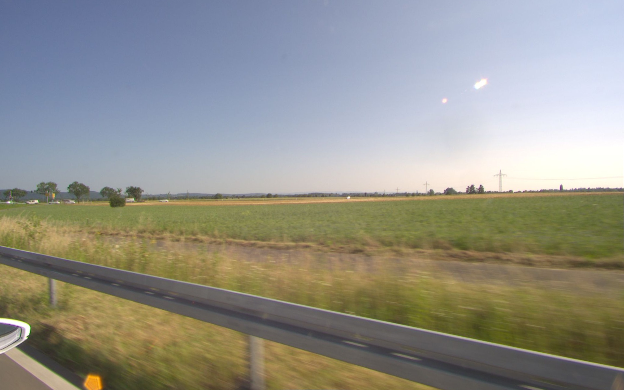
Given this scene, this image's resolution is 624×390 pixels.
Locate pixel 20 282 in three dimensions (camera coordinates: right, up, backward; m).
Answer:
(-5.56, -1.49, -6.08)

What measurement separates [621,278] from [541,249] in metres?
1.99

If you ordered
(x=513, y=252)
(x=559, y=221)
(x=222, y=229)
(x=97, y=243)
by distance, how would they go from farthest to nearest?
(x=222, y=229), (x=559, y=221), (x=97, y=243), (x=513, y=252)

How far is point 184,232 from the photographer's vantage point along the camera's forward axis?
1517 centimetres

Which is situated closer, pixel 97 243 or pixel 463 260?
pixel 463 260

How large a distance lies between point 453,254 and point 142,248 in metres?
7.95

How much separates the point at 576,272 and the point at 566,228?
549 centimetres

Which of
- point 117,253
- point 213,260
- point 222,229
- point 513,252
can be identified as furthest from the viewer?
point 222,229

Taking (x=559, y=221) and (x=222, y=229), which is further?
(x=222, y=229)

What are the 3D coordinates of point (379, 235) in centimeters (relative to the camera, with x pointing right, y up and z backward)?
(228, -114, -1088)

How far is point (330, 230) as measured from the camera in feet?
42.5

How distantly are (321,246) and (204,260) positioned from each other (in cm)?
472

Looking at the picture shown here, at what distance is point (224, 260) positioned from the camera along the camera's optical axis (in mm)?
6409

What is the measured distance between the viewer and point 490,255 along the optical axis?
8.03 meters

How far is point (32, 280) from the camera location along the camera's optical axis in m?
6.44

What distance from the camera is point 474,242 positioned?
8.99 metres

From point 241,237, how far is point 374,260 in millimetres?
6898

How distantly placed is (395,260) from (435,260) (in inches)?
40.2

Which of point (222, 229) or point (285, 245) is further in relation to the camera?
point (222, 229)

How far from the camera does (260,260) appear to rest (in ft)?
28.9

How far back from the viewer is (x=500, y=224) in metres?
13.0

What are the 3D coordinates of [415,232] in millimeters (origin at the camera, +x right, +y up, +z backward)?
(4118, -1200, -12696)

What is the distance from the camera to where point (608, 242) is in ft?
26.7
